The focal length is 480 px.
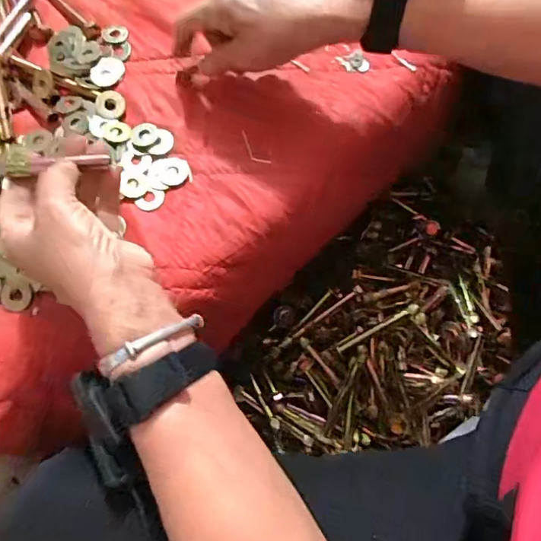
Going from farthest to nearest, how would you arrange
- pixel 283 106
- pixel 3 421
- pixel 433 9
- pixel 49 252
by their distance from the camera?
pixel 283 106, pixel 3 421, pixel 433 9, pixel 49 252

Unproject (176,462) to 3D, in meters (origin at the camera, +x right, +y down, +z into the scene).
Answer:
(-0.048, 0.099, 0.252)

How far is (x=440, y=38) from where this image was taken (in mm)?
323

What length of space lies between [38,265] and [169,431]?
0.122 m

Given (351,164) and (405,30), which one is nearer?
(405,30)

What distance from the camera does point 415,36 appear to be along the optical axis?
1.076 ft

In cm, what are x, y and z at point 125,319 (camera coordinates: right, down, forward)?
(-8.1, 2.7, 27.0)

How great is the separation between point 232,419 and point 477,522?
332 mm

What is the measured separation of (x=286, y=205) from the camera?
397mm

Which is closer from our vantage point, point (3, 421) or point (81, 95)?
point (3, 421)

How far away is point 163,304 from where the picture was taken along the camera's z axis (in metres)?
0.293

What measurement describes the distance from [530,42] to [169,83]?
28.7 cm

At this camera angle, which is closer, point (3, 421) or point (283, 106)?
point (3, 421)

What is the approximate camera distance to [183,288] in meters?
0.382

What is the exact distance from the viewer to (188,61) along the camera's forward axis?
43.9 centimetres

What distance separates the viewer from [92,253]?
275 millimetres

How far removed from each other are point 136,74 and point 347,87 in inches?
7.58

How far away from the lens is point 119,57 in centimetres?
44.6

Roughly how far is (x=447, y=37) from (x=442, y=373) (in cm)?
37.8

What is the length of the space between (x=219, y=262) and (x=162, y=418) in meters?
0.158

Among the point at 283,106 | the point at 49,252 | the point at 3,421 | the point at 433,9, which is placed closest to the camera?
the point at 49,252

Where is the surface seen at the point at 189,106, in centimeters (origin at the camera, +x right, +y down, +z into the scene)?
(-7.2, -14.5, 42.6)

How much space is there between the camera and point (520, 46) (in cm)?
30.8
